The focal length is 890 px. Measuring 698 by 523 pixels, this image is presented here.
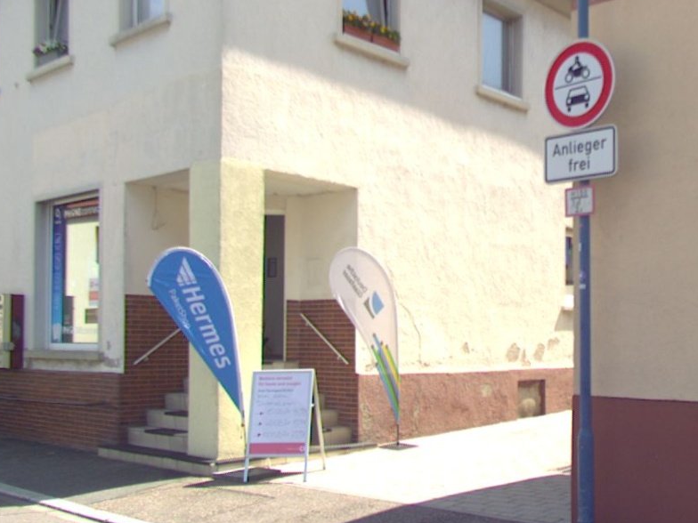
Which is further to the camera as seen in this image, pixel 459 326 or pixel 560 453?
pixel 459 326

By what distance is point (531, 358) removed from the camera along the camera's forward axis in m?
13.7

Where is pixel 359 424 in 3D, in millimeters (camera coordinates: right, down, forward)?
(144, 1947, 10882)

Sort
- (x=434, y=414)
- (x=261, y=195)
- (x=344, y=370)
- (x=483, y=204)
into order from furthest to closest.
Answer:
(x=483, y=204)
(x=434, y=414)
(x=344, y=370)
(x=261, y=195)

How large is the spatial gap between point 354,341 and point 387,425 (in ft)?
3.80

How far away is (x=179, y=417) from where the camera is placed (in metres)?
10.7

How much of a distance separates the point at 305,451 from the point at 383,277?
9.18 feet

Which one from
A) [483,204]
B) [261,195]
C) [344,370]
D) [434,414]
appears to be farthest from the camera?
[483,204]

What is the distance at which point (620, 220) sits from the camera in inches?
623

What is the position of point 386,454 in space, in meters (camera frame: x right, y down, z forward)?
(0.47, 2.23, 10.48)

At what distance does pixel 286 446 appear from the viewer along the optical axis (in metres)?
8.86

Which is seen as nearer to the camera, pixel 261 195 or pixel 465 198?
pixel 261 195

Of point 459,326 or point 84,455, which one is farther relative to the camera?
point 459,326

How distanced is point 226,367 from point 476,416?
471 cm

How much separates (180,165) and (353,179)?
6.87ft

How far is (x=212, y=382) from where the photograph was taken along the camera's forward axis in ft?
31.6

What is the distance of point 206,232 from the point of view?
32.4 ft

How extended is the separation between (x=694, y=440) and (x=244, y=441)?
542 centimetres

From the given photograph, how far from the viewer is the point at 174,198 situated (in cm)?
1173

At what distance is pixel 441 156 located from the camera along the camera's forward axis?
12.4 m

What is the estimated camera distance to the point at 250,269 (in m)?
9.91

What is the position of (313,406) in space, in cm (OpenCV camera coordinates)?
(-34, 145, 908)

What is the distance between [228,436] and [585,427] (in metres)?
5.49
